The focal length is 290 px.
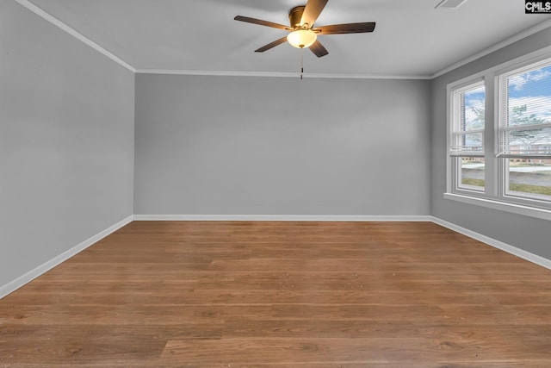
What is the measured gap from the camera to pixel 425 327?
1848mm

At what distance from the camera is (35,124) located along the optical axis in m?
2.61

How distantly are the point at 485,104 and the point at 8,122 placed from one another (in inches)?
200

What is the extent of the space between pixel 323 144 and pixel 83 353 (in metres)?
4.16

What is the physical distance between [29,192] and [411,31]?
161 inches

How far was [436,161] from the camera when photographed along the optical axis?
15.9ft

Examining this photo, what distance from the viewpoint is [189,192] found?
4867mm

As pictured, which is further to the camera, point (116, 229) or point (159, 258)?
point (116, 229)

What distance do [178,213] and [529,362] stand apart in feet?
14.8

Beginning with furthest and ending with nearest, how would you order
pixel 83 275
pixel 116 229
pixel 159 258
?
pixel 116 229 → pixel 159 258 → pixel 83 275

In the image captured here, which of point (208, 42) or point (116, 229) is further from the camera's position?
point (116, 229)

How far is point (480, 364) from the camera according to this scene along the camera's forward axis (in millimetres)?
1524

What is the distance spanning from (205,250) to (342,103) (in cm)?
328

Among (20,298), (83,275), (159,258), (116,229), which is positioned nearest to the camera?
(20,298)

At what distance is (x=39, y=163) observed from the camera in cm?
266

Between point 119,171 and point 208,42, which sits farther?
point 119,171

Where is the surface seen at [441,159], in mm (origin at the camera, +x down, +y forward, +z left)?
(-408, 4699, -2711)

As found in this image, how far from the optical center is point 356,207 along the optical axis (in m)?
4.97

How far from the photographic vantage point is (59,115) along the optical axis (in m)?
2.93

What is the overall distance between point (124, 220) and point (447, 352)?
443 centimetres

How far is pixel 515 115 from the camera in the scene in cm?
337

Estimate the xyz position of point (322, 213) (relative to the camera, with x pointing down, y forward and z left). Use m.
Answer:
(0.51, 4.97, -0.81)

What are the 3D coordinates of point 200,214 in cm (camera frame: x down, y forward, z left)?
(51, 489, 128)
